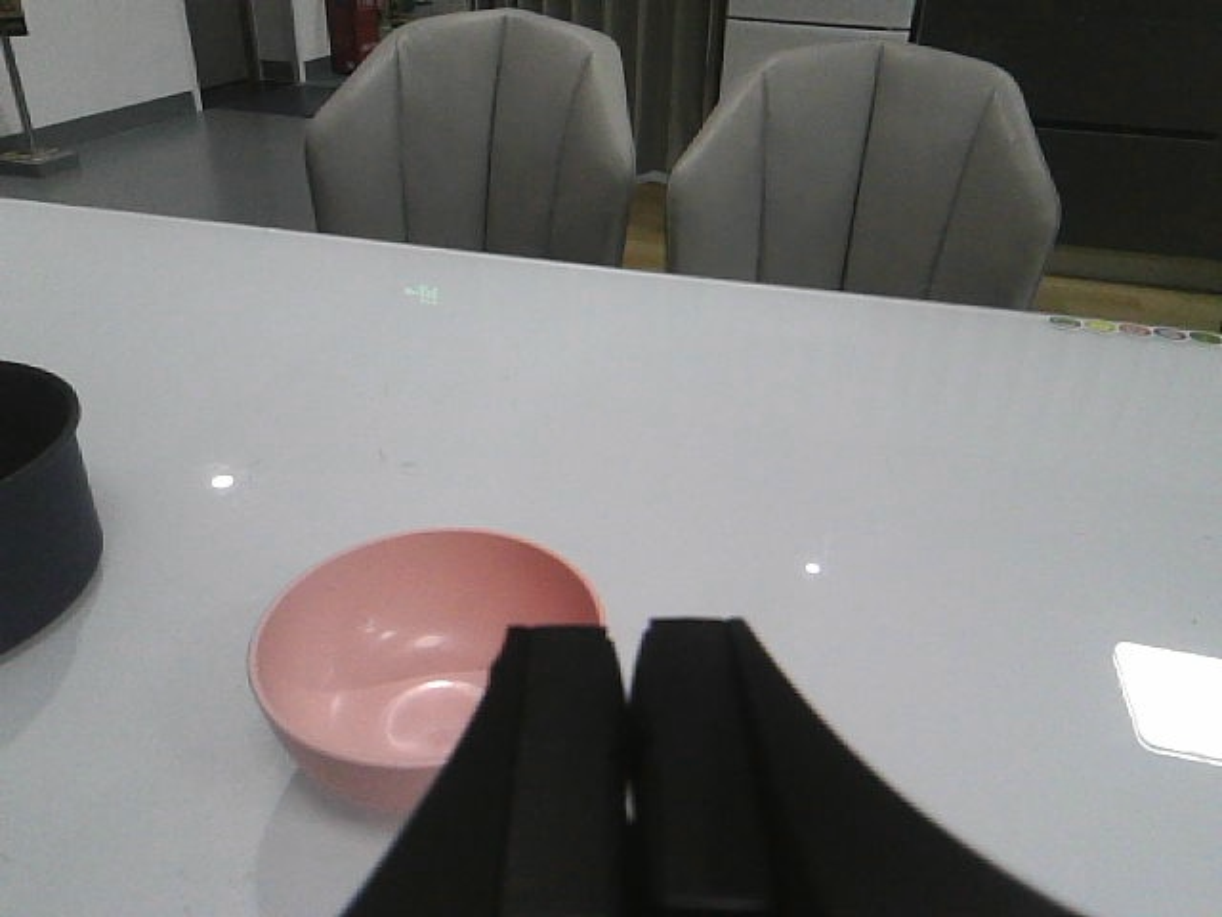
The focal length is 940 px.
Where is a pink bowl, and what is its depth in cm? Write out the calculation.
Location: (424, 660)
Endpoints: (291, 754), (514, 539)
Apparent size = sqrt((514 - 291)^2 + (754 - 539)^2) = 310 px
Actual size ≈ 12.9 cm
Distance from the camera = focal length * actual size / apparent size = 940 * 12.9 / 310 = 39.1 cm
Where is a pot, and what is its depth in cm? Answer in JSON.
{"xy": [42, 503], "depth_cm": 41.2}
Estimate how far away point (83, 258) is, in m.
0.87
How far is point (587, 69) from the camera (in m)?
1.31
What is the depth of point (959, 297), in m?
1.19
